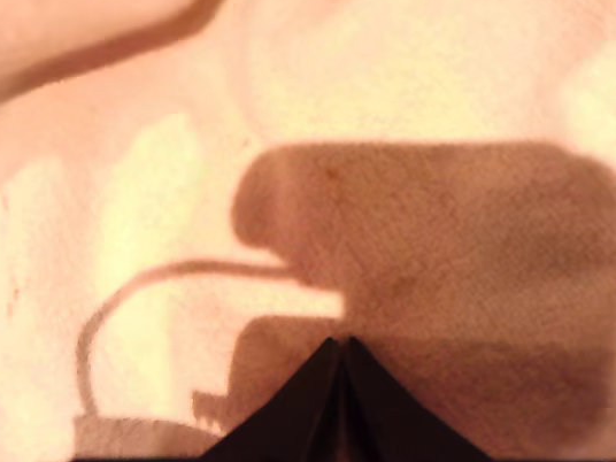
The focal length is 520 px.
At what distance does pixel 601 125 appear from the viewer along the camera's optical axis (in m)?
0.12

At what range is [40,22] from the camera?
0.18 m

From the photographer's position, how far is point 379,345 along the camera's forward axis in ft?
0.41

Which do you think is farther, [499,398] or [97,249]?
[97,249]

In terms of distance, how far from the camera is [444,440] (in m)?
0.08

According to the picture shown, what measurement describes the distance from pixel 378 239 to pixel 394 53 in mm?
50

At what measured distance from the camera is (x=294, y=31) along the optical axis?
0.15 meters

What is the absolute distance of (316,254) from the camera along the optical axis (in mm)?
136

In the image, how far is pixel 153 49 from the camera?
0.16 metres

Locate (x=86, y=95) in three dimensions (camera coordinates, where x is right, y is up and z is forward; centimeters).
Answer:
(-6.7, 4.1, 16.5)

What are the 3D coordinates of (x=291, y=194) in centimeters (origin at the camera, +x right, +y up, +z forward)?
(-0.4, 1.0, 14.1)

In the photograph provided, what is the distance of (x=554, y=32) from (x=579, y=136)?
2.6 centimetres

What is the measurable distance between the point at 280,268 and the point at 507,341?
5.9 cm

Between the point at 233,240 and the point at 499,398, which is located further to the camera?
the point at 233,240

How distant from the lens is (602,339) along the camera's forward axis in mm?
111

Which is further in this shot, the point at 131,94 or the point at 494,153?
the point at 131,94

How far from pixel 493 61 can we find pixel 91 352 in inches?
5.26

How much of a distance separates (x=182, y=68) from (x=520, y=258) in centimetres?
10.8

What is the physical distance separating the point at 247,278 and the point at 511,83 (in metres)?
0.08

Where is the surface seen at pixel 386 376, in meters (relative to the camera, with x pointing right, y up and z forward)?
(0.016, -0.030, 0.106)

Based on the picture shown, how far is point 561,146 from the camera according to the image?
0.400 ft
